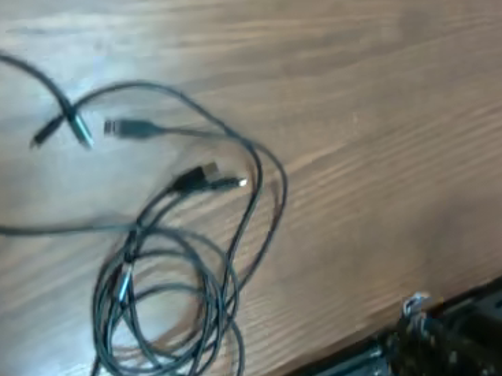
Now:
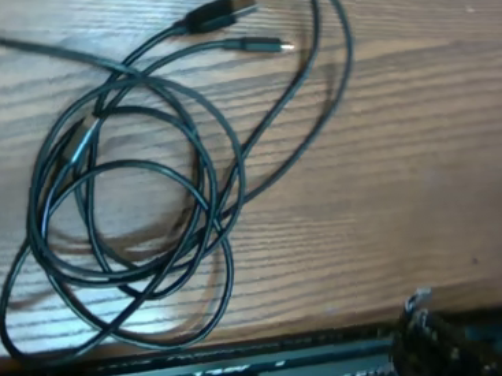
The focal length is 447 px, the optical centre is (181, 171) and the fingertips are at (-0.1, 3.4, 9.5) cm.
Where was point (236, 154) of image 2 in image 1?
[225, 259]
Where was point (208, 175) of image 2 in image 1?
[209, 279]
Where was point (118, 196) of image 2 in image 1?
[151, 309]
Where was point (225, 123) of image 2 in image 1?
[212, 242]
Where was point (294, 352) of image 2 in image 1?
out of view
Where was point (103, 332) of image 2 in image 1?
out of view
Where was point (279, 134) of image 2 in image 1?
[250, 236]
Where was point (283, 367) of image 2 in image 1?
out of view
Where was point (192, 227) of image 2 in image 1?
[208, 318]
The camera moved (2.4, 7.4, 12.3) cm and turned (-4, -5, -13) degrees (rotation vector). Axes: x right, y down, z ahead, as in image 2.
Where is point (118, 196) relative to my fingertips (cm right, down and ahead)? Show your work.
In image 1: (151, 309)
Lens distortion: small
Without the rotation = (151, 309) rotated by (4, 5, 13) degrees = (164, 270)
Parallax in y = 270 - 196 = 74 px
Pixels from centre = 270 - 171 = 99 px
Depth = (focal length × move down - pixels from centre × move ahead) / parallax = (447 × 7.4 - 99 × 12.3) / 74 = (3307.8 - 1217.7) / 74 = 2090.1 / 74 = 28.2 cm
Right of the camera = (x - centre x) × depth / focal length = (118 - 181) × 28.2 / 447 = -4.0 cm
Down from the camera = (y - centre y) × depth / focal length = (196 - 171) × 28.2 / 447 = 1.6 cm
Offset = (right, down, depth) - fingertips = (-4.0, 1.6, 28.2) - (-0.1, 3.4, 9.5) = (-3.9, -1.8, 18.7) cm
Between the fingers? no
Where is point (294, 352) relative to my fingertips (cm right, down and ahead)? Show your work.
In image 1: out of view, so can't triangulate
Estimated depth ≈ 30.1 cm
Right of the camera = (x - centre x) × depth / focal length = (294 - 181) × 30.1 / 447 = 7.6 cm
Down from the camera = (y - centre y) × depth / focal length = (352 - 171) × 30.1 / 447 = 12.2 cm
Offset = (right, down, depth) - fingertips = (7.6, 12.2, 30.1) - (-0.1, 3.4, 9.5) = (7.7, 8.8, 20.6) cm
Between the fingers? no
